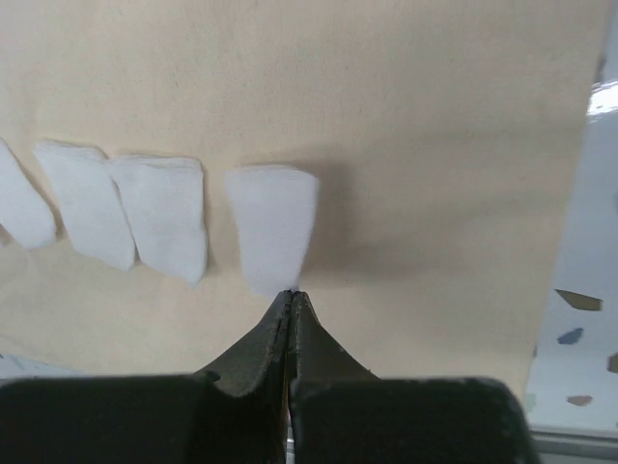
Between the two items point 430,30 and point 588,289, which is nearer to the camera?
point 430,30

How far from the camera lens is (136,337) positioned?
25.8cm

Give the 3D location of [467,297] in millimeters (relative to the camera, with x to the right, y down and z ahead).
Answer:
(67, 27, 164)

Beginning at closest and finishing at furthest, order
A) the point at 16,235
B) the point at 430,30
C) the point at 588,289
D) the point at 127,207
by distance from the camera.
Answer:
the point at 430,30, the point at 588,289, the point at 127,207, the point at 16,235

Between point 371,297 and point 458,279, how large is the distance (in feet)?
0.133

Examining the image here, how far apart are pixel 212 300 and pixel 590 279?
0.180 meters

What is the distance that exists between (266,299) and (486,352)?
0.367ft

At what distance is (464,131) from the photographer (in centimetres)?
13.1

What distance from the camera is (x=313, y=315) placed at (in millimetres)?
117

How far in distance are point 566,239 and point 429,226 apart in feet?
0.164

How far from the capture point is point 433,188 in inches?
5.67

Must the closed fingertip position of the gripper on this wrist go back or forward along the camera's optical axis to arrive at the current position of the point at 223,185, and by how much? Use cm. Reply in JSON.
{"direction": "forward", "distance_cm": 2.2}

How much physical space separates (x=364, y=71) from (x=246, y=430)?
0.389 ft

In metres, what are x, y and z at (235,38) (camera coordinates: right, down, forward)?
(-0.029, -0.072, 0.137)

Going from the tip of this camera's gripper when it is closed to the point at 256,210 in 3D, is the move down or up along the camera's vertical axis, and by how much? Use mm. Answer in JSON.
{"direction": "up", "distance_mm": 35}

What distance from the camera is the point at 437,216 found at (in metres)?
0.149

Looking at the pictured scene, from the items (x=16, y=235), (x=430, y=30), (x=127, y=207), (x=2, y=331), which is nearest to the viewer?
(x=430, y=30)

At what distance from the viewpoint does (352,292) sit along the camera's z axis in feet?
0.594

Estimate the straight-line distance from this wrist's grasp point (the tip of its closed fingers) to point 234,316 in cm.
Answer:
8.0

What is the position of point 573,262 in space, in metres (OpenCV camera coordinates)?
(0.100, 0.011, 0.144)

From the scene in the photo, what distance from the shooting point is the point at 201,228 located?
187 millimetres

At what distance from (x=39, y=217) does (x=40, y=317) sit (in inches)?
4.29

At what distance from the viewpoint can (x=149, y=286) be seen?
8.86 inches

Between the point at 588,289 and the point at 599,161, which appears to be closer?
the point at 599,161

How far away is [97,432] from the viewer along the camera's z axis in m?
0.030

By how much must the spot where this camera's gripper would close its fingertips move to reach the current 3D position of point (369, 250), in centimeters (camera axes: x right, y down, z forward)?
(3.2, -1.8, 1.8)
